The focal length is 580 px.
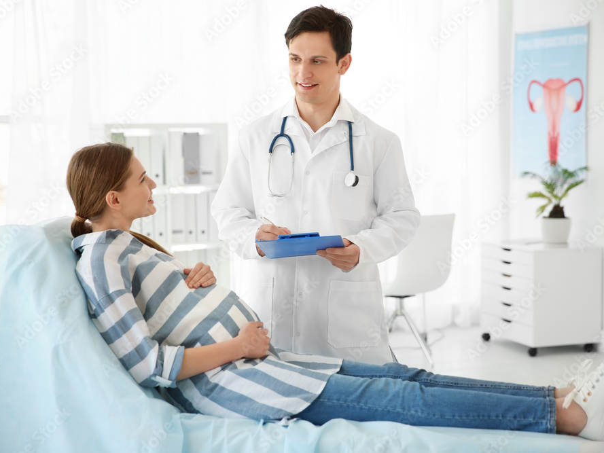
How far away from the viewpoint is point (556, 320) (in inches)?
140

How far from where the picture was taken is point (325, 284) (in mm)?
1812

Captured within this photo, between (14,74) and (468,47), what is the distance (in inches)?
120

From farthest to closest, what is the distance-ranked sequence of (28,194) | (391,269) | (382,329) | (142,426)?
(391,269) → (28,194) → (382,329) → (142,426)

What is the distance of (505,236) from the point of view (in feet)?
14.5

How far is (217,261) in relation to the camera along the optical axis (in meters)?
3.45

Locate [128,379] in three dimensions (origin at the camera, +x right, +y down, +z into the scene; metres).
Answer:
(-0.42, 0.37, 1.41)

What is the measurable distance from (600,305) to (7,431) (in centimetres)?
334

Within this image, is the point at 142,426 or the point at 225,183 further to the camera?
the point at 225,183

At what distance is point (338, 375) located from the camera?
58.0 inches

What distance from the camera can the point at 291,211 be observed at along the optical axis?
185 centimetres

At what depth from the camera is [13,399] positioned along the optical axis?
148cm

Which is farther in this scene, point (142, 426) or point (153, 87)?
point (153, 87)

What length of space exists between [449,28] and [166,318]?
3.45m

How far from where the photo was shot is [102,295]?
1.45 metres

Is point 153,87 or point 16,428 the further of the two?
point 153,87

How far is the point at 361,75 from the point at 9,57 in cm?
227

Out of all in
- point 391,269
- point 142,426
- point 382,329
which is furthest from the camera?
point 391,269

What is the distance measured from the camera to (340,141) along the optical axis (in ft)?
6.05

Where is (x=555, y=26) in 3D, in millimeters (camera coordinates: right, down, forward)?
(1756, -1389, 3967)

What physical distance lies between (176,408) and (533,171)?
140 inches

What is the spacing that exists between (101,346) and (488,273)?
3.03 m

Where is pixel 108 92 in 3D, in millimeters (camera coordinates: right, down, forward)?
(-1183, -822, 3551)
